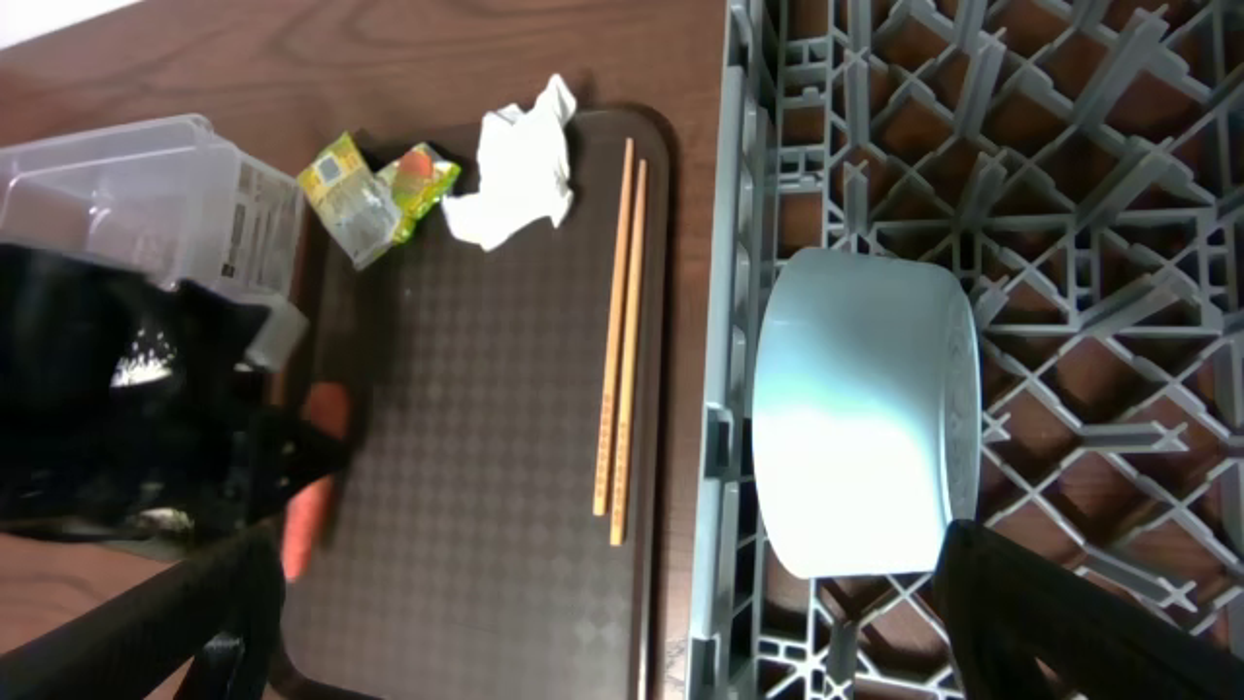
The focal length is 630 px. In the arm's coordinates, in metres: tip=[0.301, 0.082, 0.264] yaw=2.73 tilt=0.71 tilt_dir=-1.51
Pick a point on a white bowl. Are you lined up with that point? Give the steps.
White bowl: pixel (865, 397)
Going straight down, the gripper lands at: (802, 501)
Gap right in the picture ≈ 0.035 m
Gap up in the picture ≈ 0.036 m
Picture right, in the arm's axes = (cos(yaw), sin(yaw)) = (cos(2.73), sin(2.73)) = (-0.916, 0.400)
Picture up, in the arm's axes = (-sin(yaw), cos(yaw)) = (-0.400, -0.916)
Move = gap right · picture right + gap up · picture up = 0.035 · (-0.916, 0.400) + 0.036 · (-0.400, -0.916) = (-0.046, -0.019) m
New position = tip + move = (0.301, 0.082) + (-0.046, -0.019) = (0.255, 0.063) m
Distance to move = √((-0.046)² + (-0.019)²) = 0.050 m
Lined up (within 0.02 m)? 0.050 ≥ 0.02, so no
